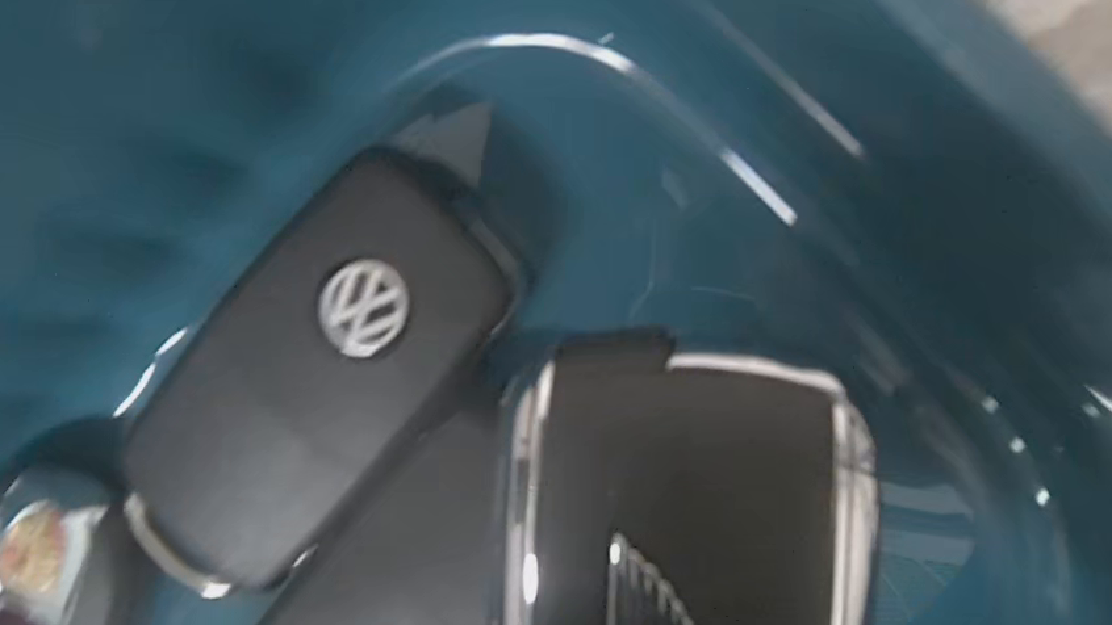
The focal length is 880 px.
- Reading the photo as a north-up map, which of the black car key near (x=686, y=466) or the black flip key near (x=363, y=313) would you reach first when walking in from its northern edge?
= the black flip key
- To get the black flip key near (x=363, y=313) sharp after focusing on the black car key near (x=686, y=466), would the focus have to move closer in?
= no
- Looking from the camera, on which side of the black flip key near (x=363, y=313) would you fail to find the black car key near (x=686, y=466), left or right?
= left
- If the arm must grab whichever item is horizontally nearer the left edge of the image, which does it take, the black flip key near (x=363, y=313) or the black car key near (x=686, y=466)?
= the black flip key
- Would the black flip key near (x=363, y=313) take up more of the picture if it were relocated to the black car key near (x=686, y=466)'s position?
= yes
